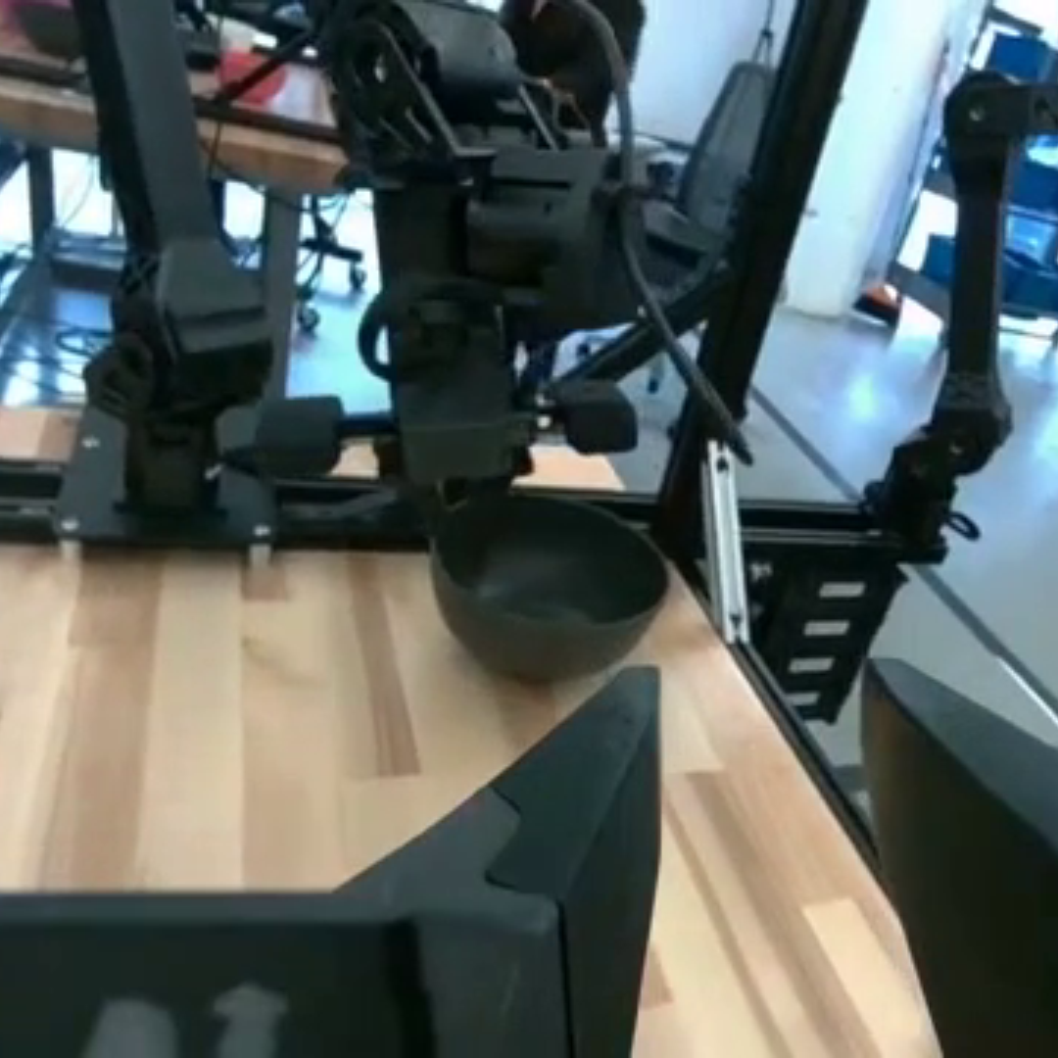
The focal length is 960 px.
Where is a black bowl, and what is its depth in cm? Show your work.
Pixel: (551, 589)
Edges: (436, 587), (665, 587)
Size in the image = 665 − 436 = 229 px
Real size ≈ 14.4 cm
Depth = focal length × real size ÷ size in the image = 960 × 14.4 ÷ 229 = 60.4 cm
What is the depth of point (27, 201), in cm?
255.4
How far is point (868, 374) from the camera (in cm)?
449.5
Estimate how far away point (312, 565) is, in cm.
64.0
